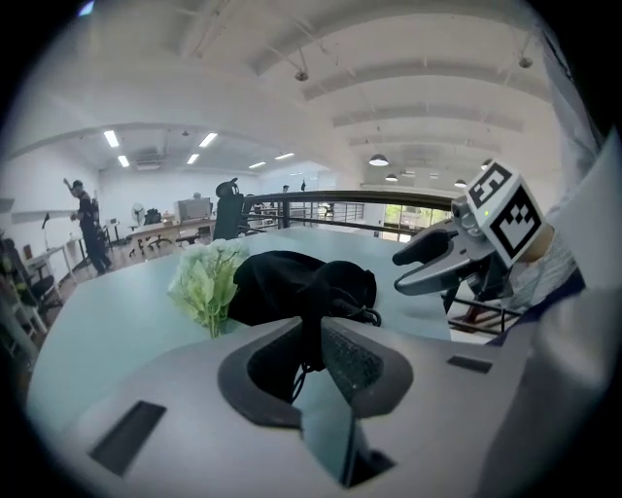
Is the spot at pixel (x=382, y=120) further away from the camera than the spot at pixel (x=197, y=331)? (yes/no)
yes
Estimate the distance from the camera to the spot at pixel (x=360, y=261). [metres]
0.447
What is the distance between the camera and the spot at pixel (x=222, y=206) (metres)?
1.238
